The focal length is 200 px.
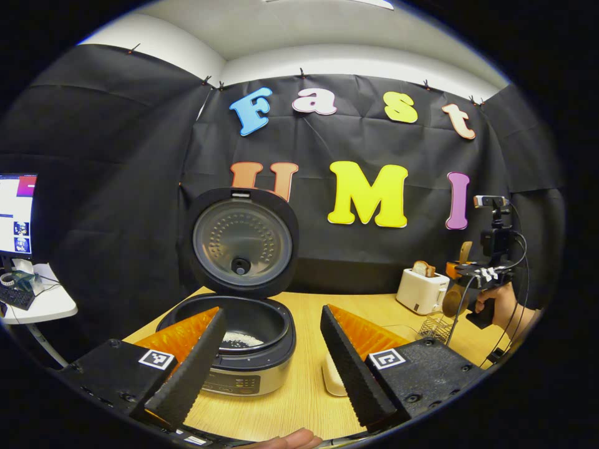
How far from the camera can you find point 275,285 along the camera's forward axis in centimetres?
36.7

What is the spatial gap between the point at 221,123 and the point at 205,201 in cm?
87.2

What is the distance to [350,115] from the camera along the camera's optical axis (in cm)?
79.2

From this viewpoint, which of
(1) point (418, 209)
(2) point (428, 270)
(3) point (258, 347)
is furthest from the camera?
(1) point (418, 209)

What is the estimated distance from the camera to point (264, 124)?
87.9cm

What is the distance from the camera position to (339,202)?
2.651ft

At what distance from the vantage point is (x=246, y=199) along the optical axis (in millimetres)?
314

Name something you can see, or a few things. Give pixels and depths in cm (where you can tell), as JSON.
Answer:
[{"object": "white toaster", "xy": [421, 290], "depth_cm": 56.6}, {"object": "wire chopstick holder", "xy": [435, 325]}, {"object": "spoon", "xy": [465, 252]}, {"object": "white container", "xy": [334, 377]}, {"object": "monitor", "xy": [4, 212]}, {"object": "rice cooker", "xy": [254, 368], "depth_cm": 16.3}]

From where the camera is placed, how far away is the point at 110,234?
1.682 feet

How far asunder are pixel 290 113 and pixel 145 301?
1258 millimetres

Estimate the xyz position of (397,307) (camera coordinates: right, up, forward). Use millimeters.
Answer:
(388, -357, 637)

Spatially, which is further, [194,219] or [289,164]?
[289,164]

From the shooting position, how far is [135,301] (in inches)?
23.03

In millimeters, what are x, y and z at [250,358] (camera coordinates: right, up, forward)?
(-53, -183, 181)

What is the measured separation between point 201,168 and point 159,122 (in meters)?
0.374

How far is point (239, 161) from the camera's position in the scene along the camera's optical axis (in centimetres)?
88.7

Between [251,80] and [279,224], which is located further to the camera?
[251,80]

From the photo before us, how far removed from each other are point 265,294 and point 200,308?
13.2cm
